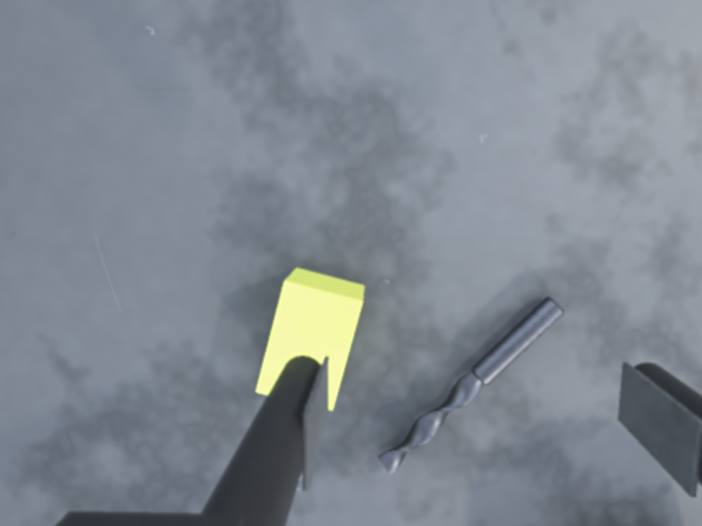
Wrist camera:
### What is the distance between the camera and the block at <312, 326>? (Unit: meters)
Estimated at 0.151 meters.

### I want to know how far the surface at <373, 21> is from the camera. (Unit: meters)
About 0.151 meters.

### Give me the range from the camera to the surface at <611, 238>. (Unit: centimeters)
16.0 centimeters.

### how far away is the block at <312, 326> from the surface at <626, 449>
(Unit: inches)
It's about 5.4 inches.

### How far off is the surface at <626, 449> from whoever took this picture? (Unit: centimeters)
17.6 centimeters, roughly.

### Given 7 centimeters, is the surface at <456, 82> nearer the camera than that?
No.

